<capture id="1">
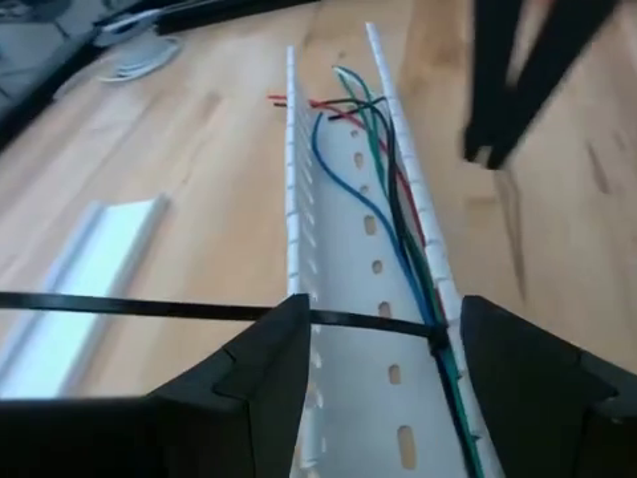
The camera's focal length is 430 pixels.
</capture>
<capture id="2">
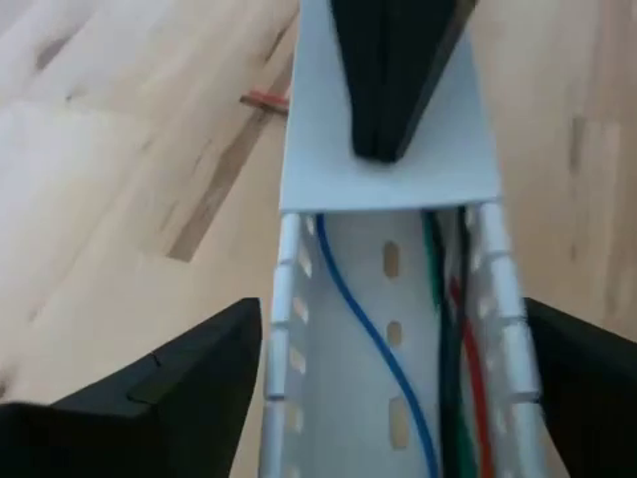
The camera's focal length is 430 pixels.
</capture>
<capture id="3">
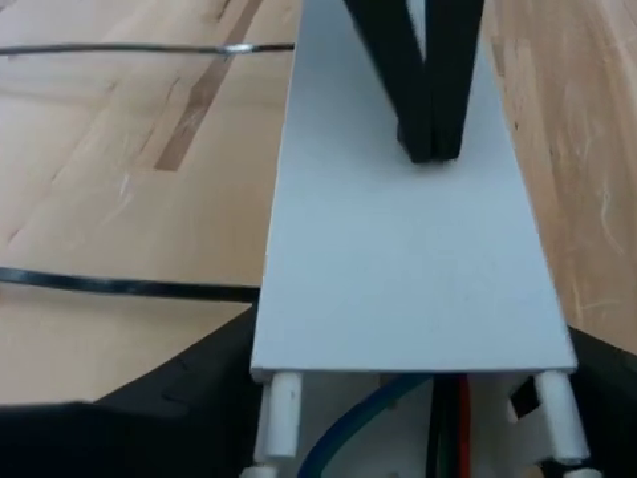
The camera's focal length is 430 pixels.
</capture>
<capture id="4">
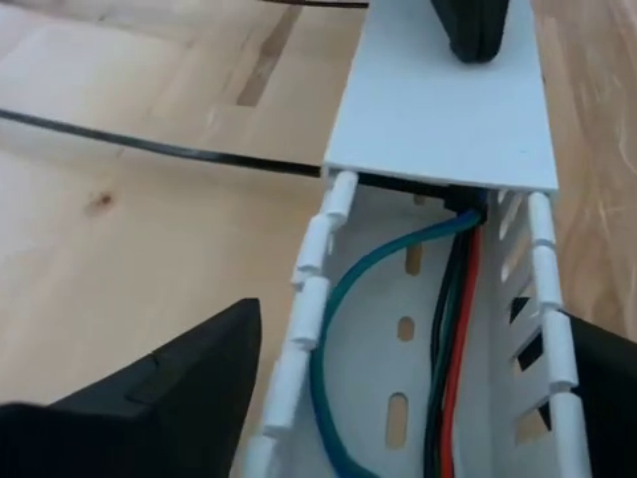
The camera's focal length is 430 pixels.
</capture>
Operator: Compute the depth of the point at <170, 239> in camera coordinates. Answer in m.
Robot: 0.145
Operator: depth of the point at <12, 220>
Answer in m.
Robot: 0.151
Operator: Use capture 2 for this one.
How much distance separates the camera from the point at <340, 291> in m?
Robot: 0.133
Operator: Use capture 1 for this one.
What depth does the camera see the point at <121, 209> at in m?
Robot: 0.280
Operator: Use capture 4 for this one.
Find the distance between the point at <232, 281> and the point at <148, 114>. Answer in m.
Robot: 0.091
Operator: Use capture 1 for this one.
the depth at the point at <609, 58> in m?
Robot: 0.225
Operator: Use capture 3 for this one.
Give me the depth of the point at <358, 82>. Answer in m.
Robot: 0.122
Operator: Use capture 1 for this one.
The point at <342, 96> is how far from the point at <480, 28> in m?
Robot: 0.209
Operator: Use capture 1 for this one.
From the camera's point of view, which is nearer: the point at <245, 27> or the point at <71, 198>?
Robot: point at <71, 198>
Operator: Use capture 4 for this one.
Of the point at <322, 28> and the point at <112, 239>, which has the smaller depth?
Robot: point at <112, 239>
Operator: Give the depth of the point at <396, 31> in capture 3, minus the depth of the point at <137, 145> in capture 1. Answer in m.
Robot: -0.234
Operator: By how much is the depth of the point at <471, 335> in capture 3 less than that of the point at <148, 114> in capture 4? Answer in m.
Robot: 0.106
